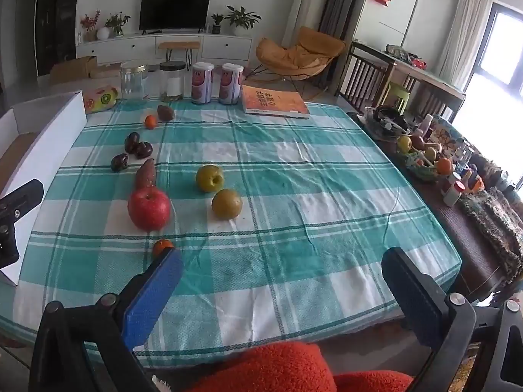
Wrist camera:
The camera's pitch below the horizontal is 44°.
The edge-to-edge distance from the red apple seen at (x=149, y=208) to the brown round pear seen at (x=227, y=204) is 63 mm.
